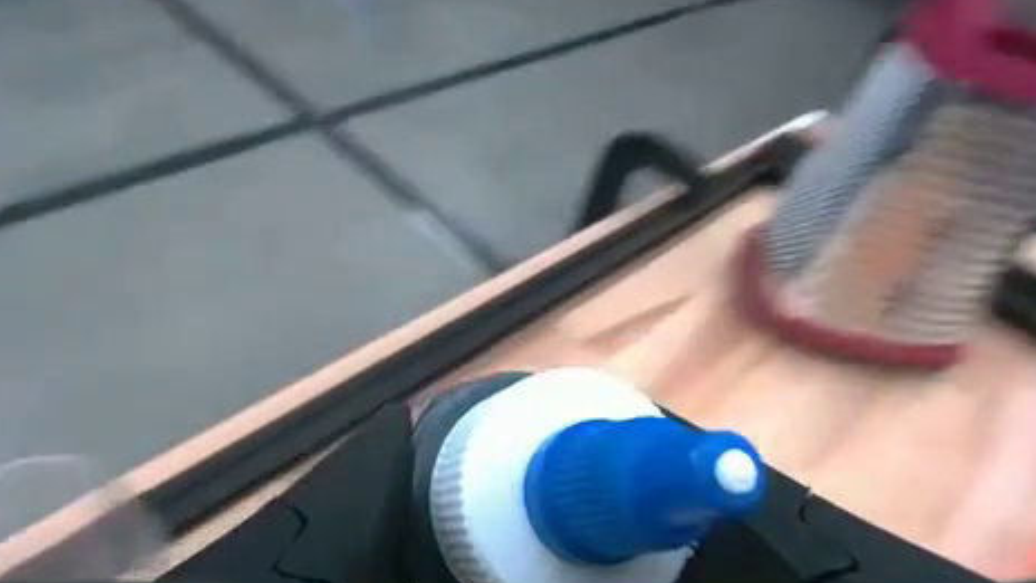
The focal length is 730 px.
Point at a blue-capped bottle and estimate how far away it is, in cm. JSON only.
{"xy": [577, 490], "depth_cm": 6.9}
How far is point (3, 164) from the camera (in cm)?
186.6
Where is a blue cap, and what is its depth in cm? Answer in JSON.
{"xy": [637, 481], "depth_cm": 6.4}
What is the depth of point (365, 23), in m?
2.794
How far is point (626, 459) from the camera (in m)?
0.066
